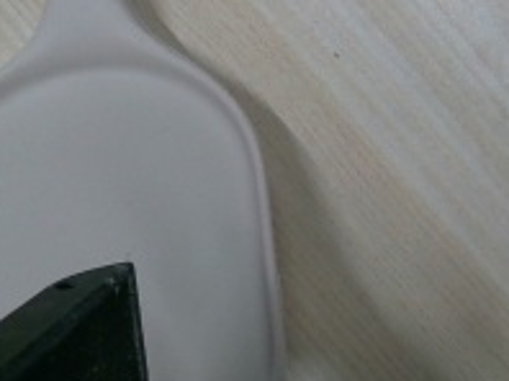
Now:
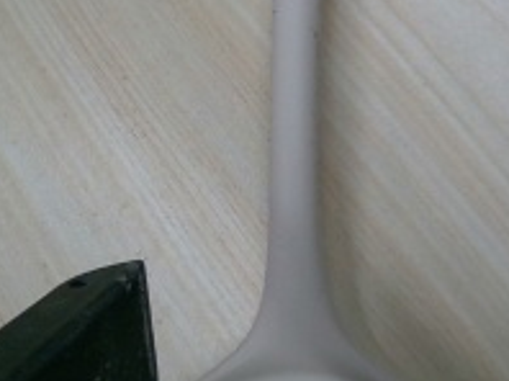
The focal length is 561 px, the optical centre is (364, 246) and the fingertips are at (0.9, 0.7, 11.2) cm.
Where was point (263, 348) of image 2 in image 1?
[52, 44]
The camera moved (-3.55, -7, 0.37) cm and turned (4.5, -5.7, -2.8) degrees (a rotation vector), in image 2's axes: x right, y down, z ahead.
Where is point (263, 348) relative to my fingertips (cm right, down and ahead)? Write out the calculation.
Same point in image 1: (52, 44)
Lens distortion: small
Without the rotation = (52, 44) rotated by (-4.5, 5.7, 2.8) degrees = (136, 88)
Shift in y = 88 − 348 = -260 px
Pixels from centre = 88 − 246 = -158 px
Depth = (focal length × move down − pixels from centre × move ahead) / shift = (561 × (-7) − (-158) × 0.37) / (-260) = (-3927 − (-58.46)) / (-260) = -3868.54 / (-260) = 14.9 cm
Right of the camera = (x − centre x) × depth / focal length = (263 − 364) × 14.9 / 561 = -2.7 cm
Down from the camera = (y − centre y) × depth / focal length = (348 − 246) × 14.9 / 561 = 2.7 cm
Offset = (right, down, depth) − fingertips = (-2.7, 2.7, 14.9) − (0.9, 0.7, 11.2) = (-3.6, 2.0, 3.7) cm
Would closing now pinch that exact spot? no
